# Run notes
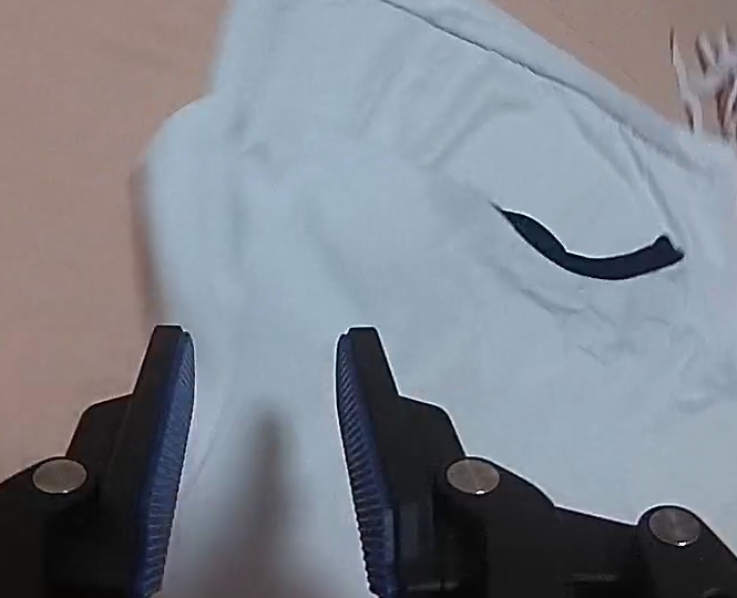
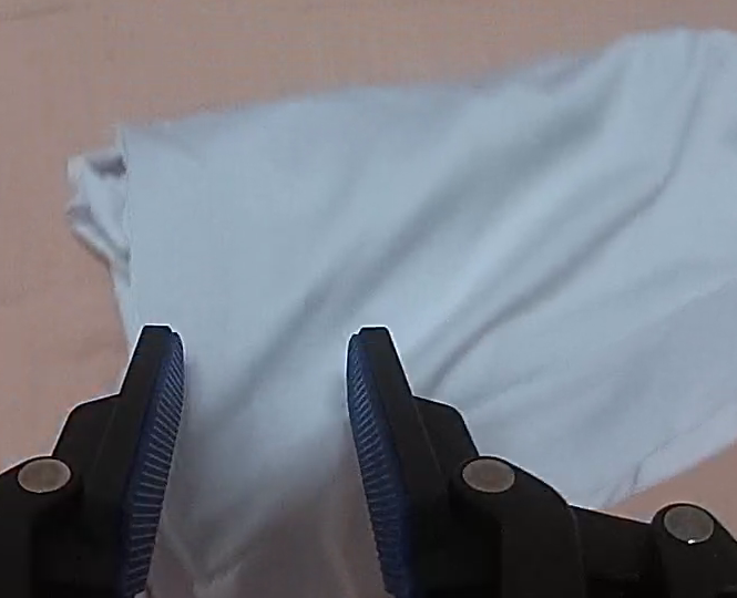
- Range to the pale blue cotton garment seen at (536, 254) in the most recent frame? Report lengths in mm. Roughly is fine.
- Roughly 191 millimeters from the viewpoint.
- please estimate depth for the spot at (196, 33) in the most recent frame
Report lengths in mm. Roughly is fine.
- 214 millimeters, roughly.
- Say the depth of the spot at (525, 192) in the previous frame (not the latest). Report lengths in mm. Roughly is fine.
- I'd estimate 313 millimeters.
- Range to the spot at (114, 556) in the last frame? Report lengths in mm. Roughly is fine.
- Looks like 73 millimeters.
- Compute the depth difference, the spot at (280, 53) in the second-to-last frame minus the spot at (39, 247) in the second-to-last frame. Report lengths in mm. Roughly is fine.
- Roughly 73 millimeters farther from the camera.
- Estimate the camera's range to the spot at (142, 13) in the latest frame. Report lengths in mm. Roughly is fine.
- That's 210 millimeters.
